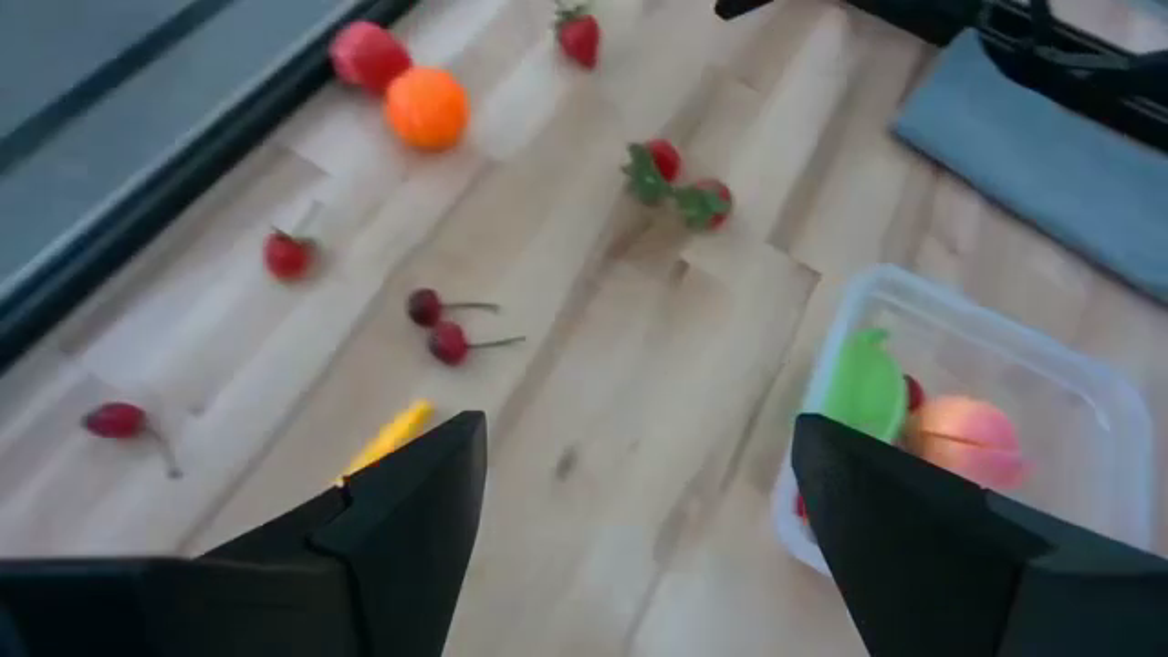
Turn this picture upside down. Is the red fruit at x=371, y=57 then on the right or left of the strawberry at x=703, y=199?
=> right
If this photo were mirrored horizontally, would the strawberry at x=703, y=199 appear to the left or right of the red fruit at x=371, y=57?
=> left
